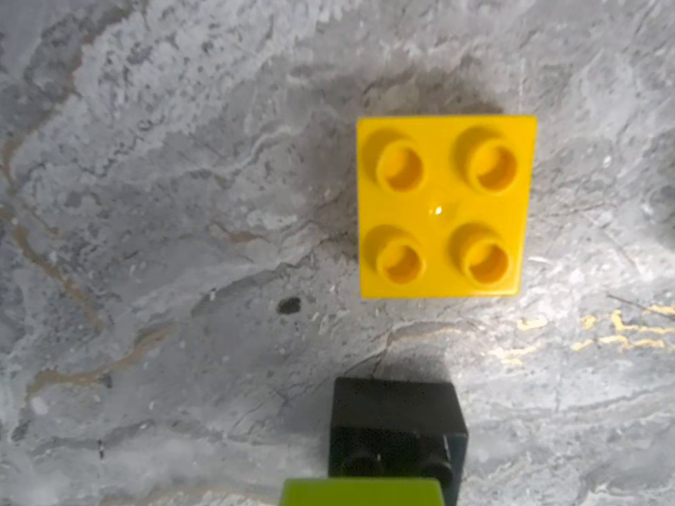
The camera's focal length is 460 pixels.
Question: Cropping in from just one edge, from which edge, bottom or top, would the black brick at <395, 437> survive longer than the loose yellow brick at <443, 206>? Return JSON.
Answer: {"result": "top"}

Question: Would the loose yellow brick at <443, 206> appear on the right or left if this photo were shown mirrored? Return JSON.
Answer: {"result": "left"}

